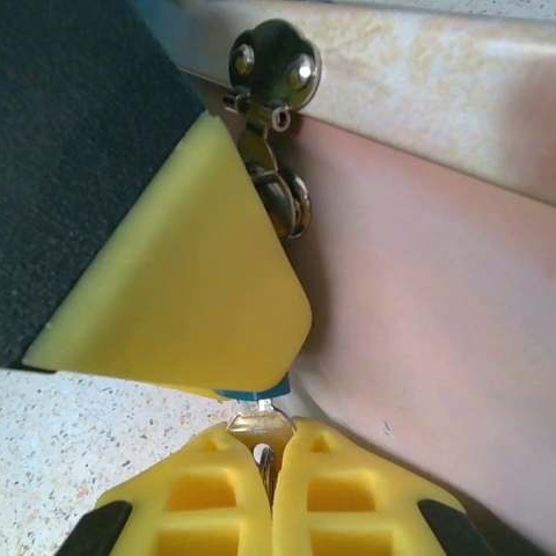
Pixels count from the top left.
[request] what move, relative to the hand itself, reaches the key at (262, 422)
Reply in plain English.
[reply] 0.1 inches left, 0.4 inches up and 0.1 inches back in the hand's frame.
